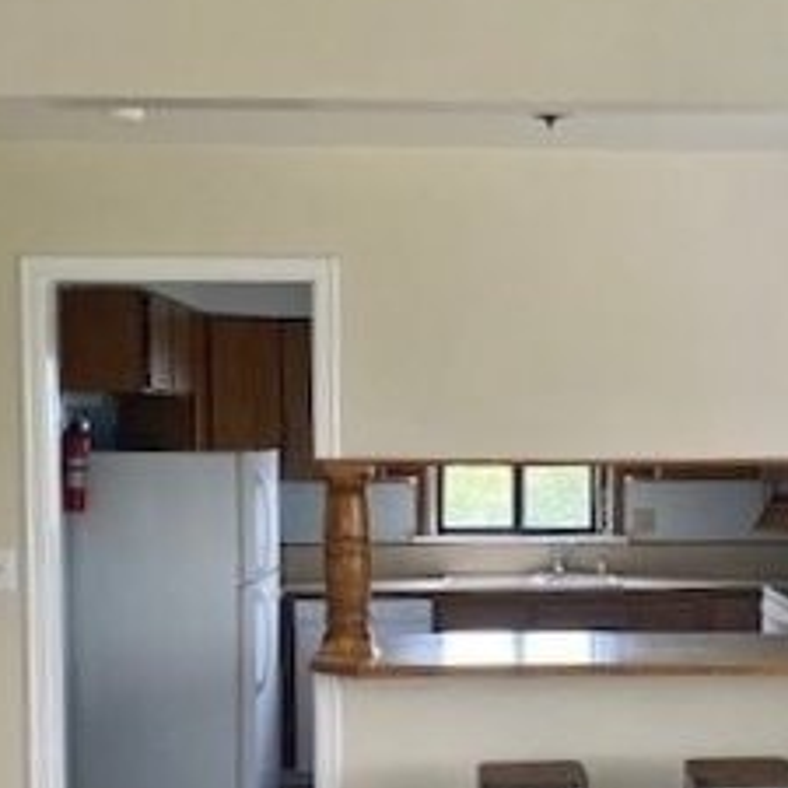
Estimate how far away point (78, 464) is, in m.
5.066
